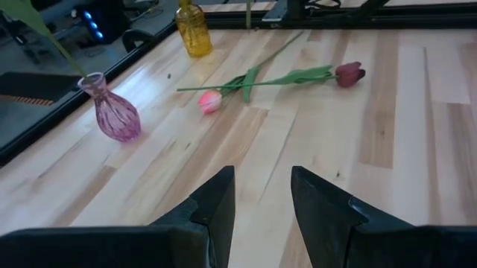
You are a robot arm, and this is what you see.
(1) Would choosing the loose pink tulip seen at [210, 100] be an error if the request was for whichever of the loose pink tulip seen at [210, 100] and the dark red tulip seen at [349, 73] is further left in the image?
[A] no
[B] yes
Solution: A
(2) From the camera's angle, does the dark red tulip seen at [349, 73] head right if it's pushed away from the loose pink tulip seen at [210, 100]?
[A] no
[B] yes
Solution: B
